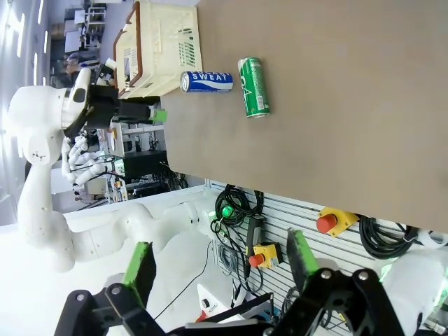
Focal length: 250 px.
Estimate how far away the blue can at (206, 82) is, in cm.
62.5
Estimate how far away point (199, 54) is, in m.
0.740
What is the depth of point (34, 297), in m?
1.282
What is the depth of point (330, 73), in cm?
40.7
